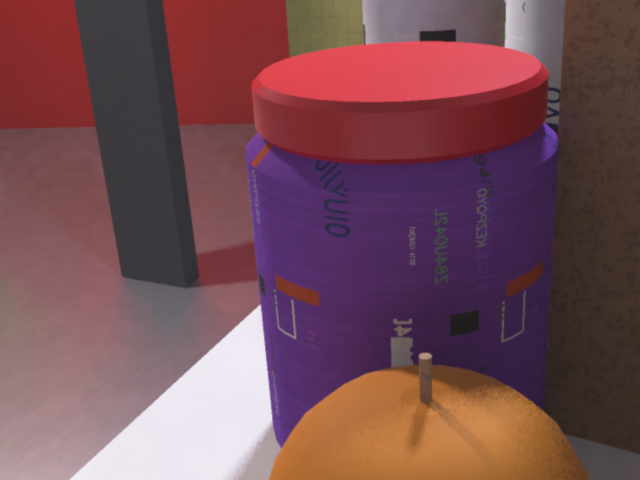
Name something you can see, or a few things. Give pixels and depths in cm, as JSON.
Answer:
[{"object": "jar", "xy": [401, 216], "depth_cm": 19.0}]

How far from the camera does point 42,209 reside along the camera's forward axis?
275.2 cm

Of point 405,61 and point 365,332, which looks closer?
point 365,332

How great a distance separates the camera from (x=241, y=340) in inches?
12.65

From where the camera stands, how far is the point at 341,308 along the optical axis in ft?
0.67

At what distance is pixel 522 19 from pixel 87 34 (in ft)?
5.61

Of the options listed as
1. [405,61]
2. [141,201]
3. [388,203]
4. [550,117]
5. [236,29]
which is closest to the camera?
[388,203]

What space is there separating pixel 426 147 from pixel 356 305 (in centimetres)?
4.3

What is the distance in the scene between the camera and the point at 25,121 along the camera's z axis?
3754 mm

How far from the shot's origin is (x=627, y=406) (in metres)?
0.24

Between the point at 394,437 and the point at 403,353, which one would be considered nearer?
the point at 394,437

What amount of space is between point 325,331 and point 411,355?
23 millimetres

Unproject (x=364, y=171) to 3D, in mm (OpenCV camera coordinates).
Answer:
(10, -16, 191)

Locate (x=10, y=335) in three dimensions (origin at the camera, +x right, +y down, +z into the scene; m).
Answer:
(-0.741, 0.229, 1.958)

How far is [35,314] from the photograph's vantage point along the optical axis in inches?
80.71

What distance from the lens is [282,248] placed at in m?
0.21

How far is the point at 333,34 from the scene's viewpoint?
191.3cm

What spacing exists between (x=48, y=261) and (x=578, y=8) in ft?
7.57
